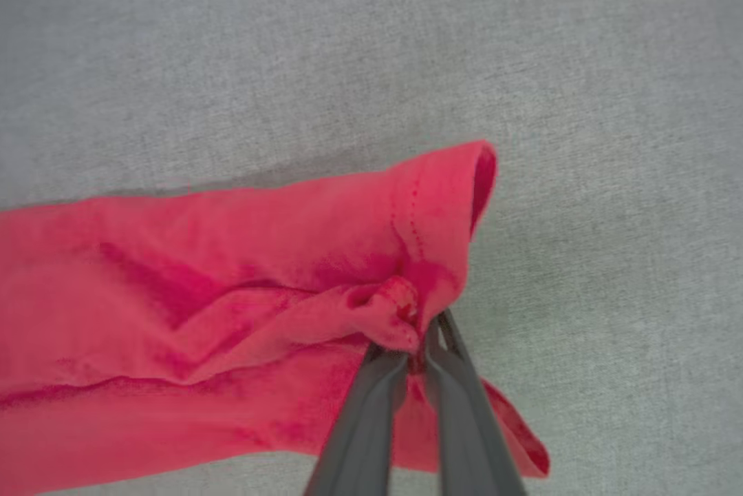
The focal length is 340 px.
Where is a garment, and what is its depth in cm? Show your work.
Position in the image: (177, 315)
Endpoints: (213, 192), (251, 451)
Size in the image = √((251 − 213)² + (451 − 192)²) = 262 px
Actual size ≈ 10.9 cm
Distance = focal length × actual size / size in the image = 340 × 10.9 / 262 = 14.1 cm
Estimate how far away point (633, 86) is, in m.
0.139
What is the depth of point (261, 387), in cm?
13.4
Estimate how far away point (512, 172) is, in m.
0.143
